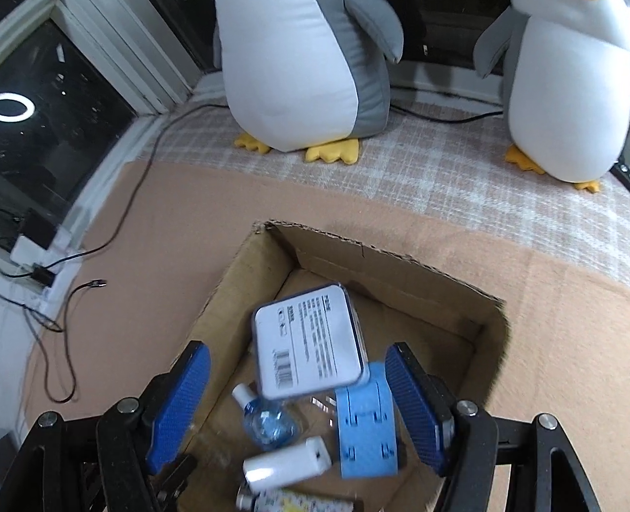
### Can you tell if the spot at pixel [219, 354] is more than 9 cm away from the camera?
yes

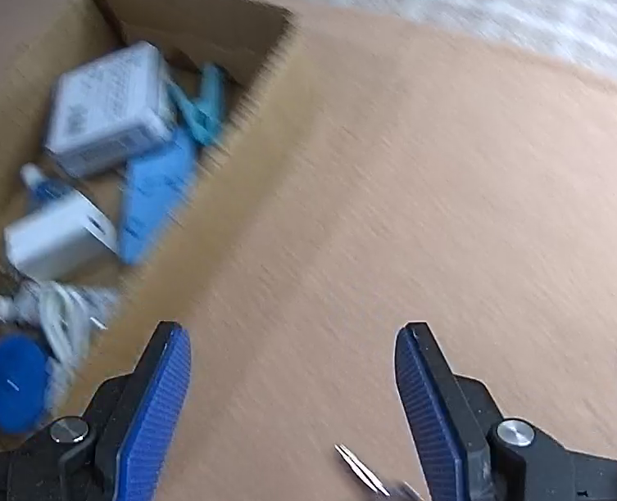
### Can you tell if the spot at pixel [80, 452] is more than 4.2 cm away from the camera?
yes

